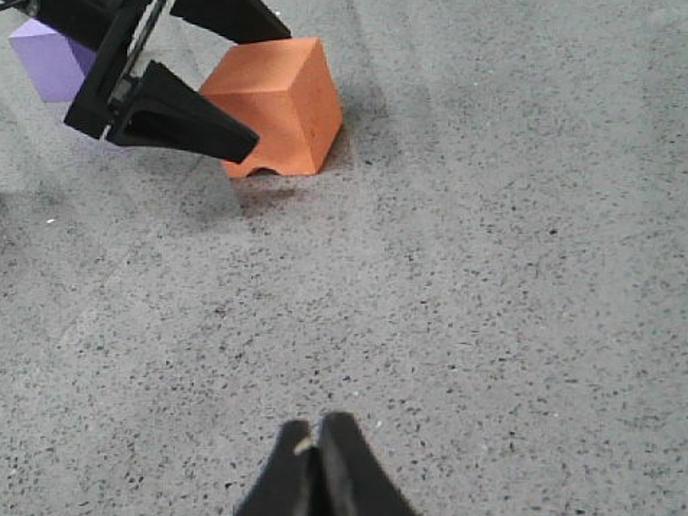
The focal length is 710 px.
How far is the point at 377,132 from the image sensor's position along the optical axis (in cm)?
45.3

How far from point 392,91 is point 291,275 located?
7.08 inches

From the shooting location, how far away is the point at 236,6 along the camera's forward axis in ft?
1.43

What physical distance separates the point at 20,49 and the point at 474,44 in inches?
14.32

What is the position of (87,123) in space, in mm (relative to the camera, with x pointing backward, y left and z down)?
(-352, 127, -67)

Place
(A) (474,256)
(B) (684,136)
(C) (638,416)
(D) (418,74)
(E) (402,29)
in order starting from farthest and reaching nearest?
(E) (402,29)
(D) (418,74)
(B) (684,136)
(A) (474,256)
(C) (638,416)

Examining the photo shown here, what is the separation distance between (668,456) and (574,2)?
14.60 inches

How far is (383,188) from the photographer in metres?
0.41

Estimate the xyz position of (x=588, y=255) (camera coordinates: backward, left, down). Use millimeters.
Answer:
(-333, -112, -1)

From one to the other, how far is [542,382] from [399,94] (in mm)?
256

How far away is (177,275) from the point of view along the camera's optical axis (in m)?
0.39

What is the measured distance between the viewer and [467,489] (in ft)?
0.85

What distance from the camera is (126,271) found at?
1.320 feet

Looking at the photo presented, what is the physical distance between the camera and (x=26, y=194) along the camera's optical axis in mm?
494

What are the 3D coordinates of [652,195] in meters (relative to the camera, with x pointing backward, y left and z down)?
(-0.353, -0.148, -0.030)

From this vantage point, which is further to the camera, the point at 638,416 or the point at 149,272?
the point at 149,272

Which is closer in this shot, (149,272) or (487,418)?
(487,418)

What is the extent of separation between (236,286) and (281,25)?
0.599ft

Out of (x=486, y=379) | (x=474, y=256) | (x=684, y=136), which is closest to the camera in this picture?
(x=486, y=379)

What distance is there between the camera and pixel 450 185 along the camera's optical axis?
396mm

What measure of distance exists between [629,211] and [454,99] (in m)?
0.15

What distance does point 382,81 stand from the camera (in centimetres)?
50.0

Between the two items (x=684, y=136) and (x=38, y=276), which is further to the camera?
(x=38, y=276)
